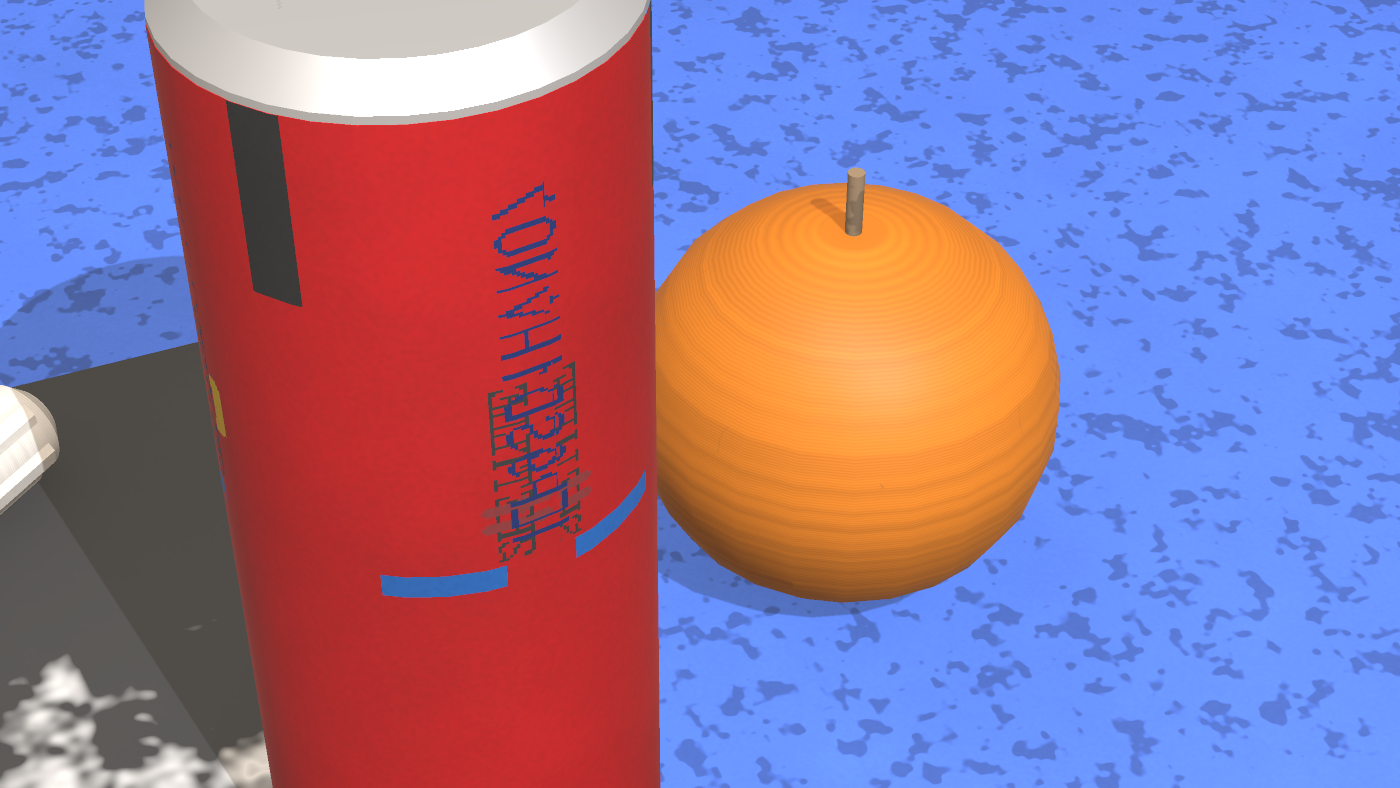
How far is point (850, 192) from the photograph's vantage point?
13.13 inches

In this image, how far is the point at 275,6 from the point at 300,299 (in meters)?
0.030

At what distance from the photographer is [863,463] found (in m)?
0.327

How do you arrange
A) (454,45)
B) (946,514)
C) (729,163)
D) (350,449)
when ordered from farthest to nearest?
(729,163) > (946,514) > (350,449) > (454,45)

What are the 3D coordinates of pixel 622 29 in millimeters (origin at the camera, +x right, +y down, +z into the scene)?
(-8, -37, 239)

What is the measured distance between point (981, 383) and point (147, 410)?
14.8cm

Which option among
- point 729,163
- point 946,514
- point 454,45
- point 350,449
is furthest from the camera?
point 729,163

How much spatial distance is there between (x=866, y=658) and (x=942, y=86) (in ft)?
0.541

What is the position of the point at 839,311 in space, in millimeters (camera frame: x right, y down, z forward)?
(20, -12, 329)

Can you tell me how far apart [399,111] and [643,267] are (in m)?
0.044

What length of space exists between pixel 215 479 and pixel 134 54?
0.469 feet

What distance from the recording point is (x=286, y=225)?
238mm

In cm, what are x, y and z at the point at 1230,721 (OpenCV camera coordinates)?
(7.8, 4.8, 34.6)

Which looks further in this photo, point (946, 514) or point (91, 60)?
point (91, 60)

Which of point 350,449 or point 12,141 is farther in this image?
point 12,141

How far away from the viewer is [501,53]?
0.230 metres

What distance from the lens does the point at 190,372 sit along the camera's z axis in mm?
404

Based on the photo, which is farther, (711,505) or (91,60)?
(91,60)

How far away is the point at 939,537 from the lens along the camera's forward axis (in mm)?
337

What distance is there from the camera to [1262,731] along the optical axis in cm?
34.5

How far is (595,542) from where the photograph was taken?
0.274 metres

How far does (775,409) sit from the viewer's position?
1.076 feet

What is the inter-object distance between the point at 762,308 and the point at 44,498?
12.7 cm
